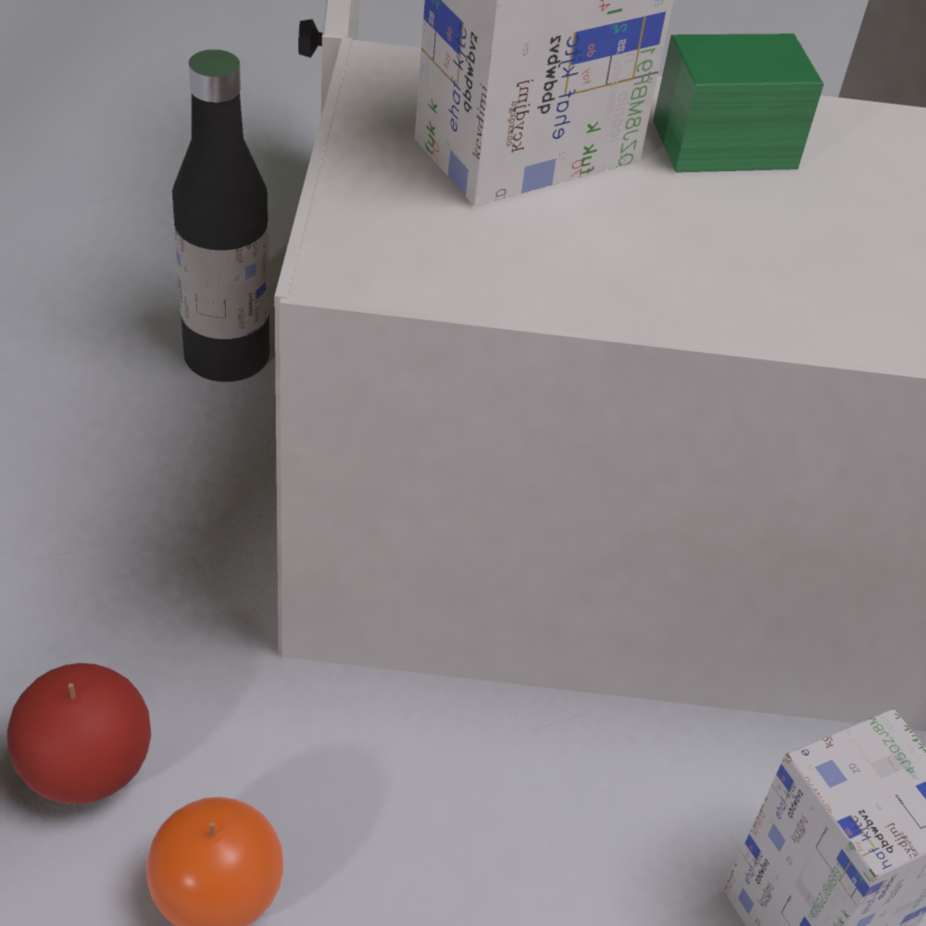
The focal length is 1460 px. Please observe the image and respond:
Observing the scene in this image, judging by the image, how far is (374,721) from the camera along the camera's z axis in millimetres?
828

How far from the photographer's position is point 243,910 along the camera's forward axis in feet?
2.300

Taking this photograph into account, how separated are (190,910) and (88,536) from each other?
0.285 m

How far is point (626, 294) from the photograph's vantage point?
68.0 cm

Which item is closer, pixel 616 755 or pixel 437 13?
pixel 437 13

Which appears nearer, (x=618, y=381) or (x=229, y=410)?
(x=618, y=381)

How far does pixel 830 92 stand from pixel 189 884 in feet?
3.138

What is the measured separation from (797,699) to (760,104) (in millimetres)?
339

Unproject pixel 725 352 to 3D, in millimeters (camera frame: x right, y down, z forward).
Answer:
(119, -50, 659)

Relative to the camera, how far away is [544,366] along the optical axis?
0.671m

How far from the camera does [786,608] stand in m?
0.784

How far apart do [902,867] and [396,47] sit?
0.499 m

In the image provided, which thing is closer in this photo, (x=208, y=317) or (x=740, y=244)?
(x=740, y=244)

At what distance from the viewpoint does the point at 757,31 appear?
4.579ft

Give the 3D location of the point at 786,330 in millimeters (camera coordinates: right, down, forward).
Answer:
(149, -61, 673)

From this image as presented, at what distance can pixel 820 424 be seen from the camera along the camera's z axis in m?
0.684

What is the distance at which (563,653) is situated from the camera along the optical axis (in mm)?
828

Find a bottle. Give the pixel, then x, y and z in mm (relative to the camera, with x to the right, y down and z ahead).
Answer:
(221,231), at (-151, -145, 911)
